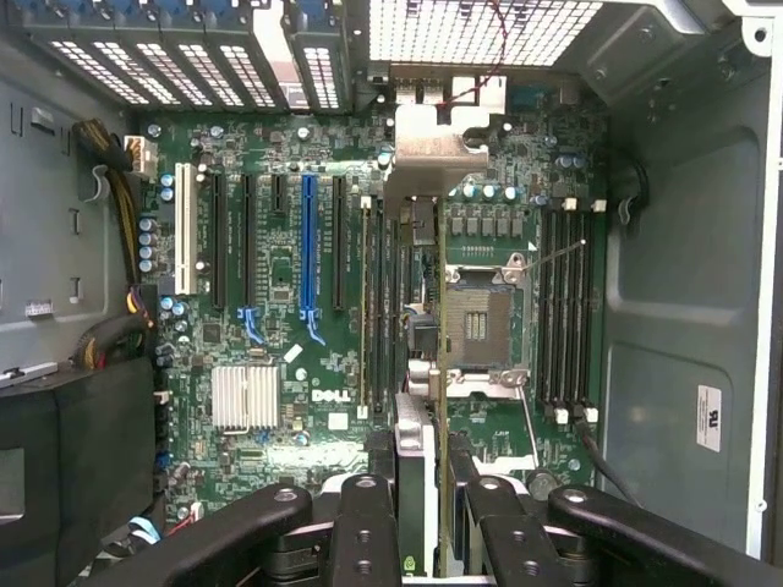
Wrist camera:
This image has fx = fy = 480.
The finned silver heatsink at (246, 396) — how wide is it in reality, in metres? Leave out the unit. 0.045
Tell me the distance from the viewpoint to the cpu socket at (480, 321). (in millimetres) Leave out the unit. 335
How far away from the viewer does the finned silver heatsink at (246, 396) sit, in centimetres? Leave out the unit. 32.6
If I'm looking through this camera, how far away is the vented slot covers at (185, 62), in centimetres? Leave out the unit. 24.9
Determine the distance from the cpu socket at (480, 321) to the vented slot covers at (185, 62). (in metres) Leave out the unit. 0.235
